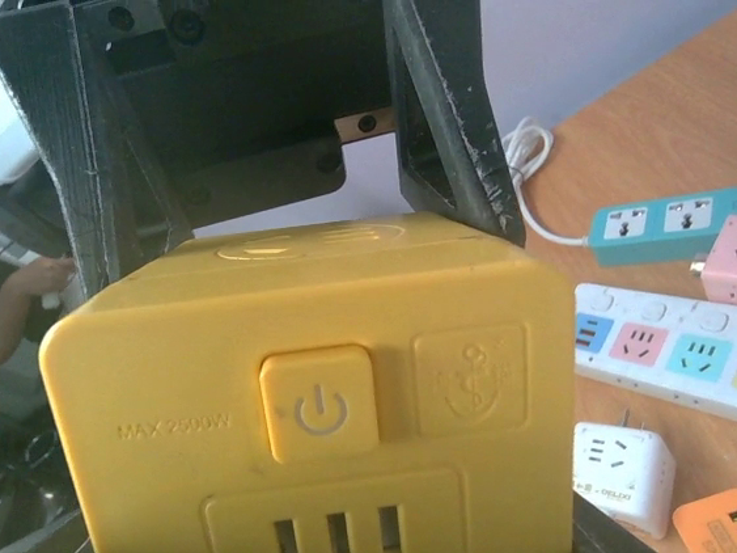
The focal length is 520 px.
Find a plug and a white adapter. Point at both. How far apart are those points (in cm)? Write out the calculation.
Plug: pixel (732, 271), depth: about 35.8 cm
White adapter: pixel (625, 465), depth: about 33.2 cm
Difference in the image plane: about 15.7 cm
Depth difference = 35.8 - 33.2 = 2.6 cm
Total distance = sqrt(difference in the image plane^2 + depth difference^2) = sqrt(15.7^2 + 2.6^2) = 15.9 cm
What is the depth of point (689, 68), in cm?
57.0
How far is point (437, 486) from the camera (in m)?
0.060
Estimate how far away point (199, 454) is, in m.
0.058
